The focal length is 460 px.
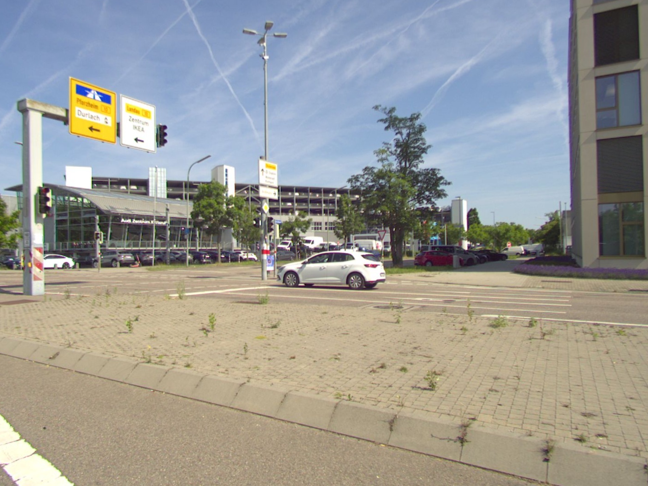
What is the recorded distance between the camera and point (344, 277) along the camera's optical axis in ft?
56.1

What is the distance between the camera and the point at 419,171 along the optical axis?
112 ft

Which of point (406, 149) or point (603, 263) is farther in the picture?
point (406, 149)

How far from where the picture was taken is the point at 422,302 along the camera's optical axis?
39.8 feet

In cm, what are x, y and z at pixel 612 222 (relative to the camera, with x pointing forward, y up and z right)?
(2743, 111, 1608)

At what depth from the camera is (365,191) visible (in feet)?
114

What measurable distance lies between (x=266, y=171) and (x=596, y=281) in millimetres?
16440

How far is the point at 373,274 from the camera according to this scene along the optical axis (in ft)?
54.6

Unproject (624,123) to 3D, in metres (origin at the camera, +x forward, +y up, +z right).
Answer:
(27.20, 6.47, 16.62)

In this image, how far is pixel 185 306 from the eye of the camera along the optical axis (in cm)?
943

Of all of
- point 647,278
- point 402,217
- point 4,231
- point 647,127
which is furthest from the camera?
point 4,231

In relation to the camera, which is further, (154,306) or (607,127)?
(607,127)

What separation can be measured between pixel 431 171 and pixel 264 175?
14927mm

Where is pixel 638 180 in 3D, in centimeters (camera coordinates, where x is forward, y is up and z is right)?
(2659, 333, 1693)

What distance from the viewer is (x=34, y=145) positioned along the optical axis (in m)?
13.3

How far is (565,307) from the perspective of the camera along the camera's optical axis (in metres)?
11.2

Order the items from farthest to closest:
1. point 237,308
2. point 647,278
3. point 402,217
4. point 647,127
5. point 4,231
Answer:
point 4,231
point 402,217
point 647,127
point 647,278
point 237,308

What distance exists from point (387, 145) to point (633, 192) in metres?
16.9

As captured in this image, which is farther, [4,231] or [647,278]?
[4,231]

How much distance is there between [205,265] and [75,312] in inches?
1358

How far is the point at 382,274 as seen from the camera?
1652cm

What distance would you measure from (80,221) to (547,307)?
61.4m

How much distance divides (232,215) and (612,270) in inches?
1136
